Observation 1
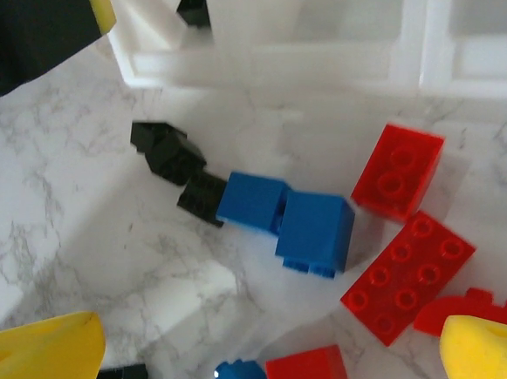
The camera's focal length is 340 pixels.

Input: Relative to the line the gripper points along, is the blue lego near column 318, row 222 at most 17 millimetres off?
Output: nope
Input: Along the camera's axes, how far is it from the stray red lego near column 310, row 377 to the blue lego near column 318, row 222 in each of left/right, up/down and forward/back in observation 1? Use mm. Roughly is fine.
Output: 7 right, 72 up and 22 forward
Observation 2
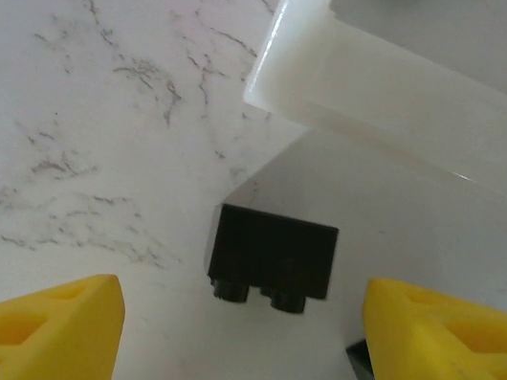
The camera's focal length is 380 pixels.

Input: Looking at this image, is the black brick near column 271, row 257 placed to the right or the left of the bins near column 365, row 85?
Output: left
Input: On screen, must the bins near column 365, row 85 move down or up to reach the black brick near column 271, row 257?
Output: down
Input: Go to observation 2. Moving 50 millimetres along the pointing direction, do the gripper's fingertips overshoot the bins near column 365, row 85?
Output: yep
